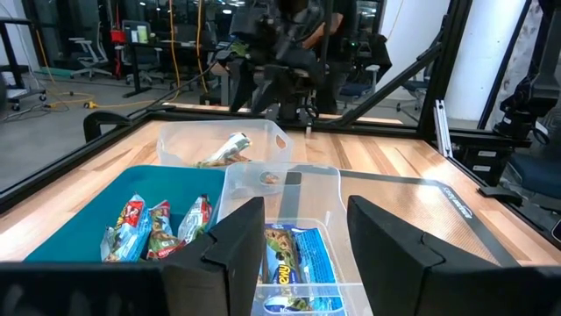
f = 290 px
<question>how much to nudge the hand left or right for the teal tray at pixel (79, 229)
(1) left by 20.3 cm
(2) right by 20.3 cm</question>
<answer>(1) left by 20.3 cm</answer>
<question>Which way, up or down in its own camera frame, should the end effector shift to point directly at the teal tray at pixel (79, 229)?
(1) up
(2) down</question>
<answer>(2) down</answer>
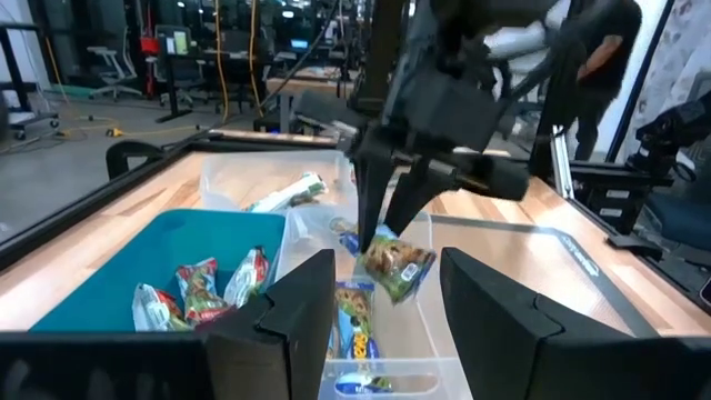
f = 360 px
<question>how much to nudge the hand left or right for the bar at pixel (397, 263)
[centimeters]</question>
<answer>right by 1.6 cm</answer>
